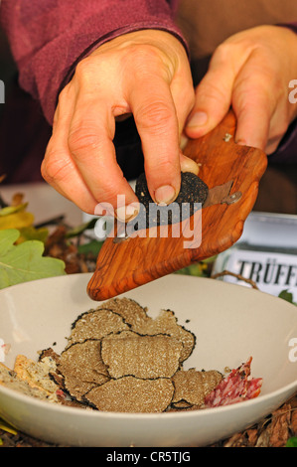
Give me the range from the camera to the sliced truffle near (132, 394).
48.8 cm.
Give me the range from the camera to the wooden truffle slicer.
50.4 cm.
Give me the range from the camera to the black truffle near (176, 208).
52.2 cm.
Give me the range from the camera to the slice of cured meat near (234, 388).
49.3 cm.
